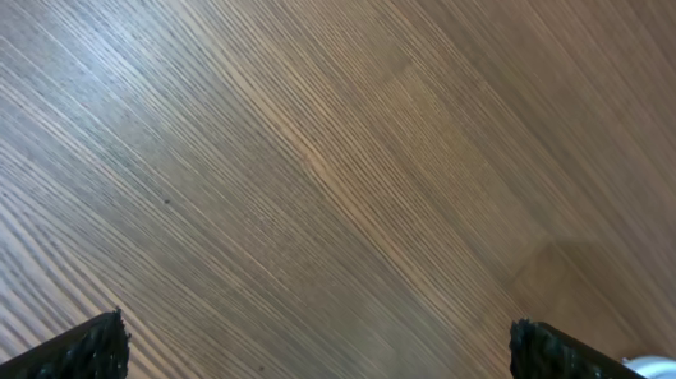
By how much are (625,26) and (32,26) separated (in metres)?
0.40

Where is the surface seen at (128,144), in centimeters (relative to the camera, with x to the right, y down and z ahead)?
(-11.2, -2.4, 21.8)

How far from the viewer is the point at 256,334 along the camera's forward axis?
9.37 inches

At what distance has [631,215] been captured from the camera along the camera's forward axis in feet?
1.08

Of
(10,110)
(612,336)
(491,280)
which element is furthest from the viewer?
(612,336)

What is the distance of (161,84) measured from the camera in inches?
8.81

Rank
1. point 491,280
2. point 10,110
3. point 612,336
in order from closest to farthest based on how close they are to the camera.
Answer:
point 10,110 < point 491,280 < point 612,336

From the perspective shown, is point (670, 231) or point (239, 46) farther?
point (670, 231)

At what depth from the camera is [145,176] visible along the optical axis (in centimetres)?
22.1

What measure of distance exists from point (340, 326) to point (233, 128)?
13.5cm

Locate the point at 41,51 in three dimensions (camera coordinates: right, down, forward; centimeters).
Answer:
(-15.1, -7.0, 20.6)

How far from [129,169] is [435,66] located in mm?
197

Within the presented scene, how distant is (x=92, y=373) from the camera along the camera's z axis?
8.0cm

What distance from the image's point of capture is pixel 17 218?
0.664 ft

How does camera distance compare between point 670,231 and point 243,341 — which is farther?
point 670,231

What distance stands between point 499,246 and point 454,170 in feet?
0.21

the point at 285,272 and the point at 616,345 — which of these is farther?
the point at 616,345

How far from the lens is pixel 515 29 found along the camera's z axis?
0.30 meters

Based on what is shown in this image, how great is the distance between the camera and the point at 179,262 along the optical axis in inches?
8.89

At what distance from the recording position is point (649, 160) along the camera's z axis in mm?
334

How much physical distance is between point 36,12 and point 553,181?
1.106 feet

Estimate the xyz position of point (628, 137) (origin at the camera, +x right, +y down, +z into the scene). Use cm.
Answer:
(22.8, -4.1, 32.7)

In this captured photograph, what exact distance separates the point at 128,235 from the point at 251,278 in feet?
0.23
